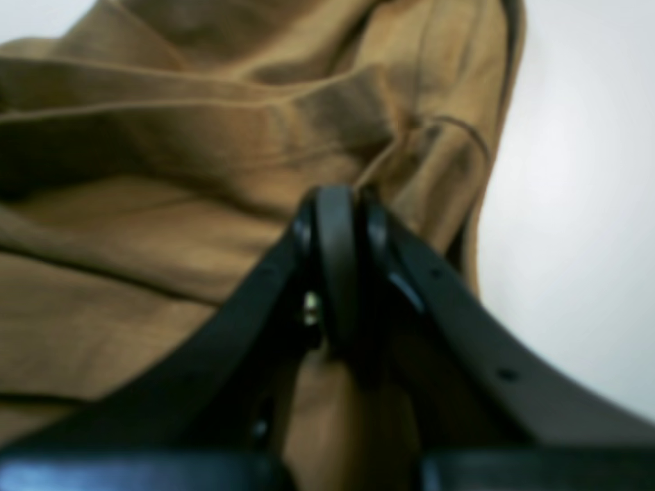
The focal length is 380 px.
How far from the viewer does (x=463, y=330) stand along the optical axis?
0.211ft

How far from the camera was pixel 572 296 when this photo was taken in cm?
11.2

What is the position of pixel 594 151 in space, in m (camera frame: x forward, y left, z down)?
(0.119, -0.088, -0.031)

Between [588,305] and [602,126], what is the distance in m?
0.06

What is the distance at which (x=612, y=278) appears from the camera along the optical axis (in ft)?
0.36

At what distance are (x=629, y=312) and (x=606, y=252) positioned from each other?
0.02 m

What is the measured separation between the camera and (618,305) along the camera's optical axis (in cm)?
10.9

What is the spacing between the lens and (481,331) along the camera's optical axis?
0.209 ft

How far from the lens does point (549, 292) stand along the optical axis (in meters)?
0.11

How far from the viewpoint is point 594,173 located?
0.12m

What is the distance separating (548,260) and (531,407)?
8.1cm

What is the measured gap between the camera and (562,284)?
11.3cm

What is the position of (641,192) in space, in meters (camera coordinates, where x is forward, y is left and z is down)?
(0.114, -0.100, -0.017)

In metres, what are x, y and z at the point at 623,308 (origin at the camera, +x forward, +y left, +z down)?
(0.108, -0.089, 0.019)

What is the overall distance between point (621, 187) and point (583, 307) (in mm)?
41

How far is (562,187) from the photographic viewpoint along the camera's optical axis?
0.12 meters
